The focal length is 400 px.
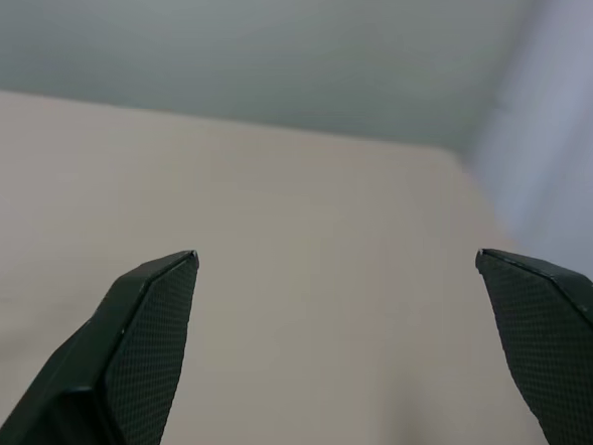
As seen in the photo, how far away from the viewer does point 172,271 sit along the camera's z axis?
84 millimetres

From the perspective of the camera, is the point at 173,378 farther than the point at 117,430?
Yes

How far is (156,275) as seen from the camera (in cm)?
7.9

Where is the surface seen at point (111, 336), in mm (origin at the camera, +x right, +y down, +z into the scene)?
(-29, 18, 62)

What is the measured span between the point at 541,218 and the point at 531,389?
1.691ft

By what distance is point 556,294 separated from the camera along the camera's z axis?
0.234 ft

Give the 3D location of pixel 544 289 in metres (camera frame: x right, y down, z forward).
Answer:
(0.047, 0.013, 0.074)

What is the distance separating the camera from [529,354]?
0.080 meters

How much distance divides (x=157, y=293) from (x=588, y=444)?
0.078 metres

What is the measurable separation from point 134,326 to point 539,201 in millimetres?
578

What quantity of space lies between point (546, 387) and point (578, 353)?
1.2 centimetres

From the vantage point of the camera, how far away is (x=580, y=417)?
0.066 m

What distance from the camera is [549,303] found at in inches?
2.88

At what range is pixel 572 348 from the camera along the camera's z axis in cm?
6.8

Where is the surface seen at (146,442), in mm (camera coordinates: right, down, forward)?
(-26, 38, 68)

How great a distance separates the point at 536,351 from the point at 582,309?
15mm

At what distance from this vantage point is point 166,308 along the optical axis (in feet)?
0.258

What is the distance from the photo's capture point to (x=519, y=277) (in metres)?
0.083
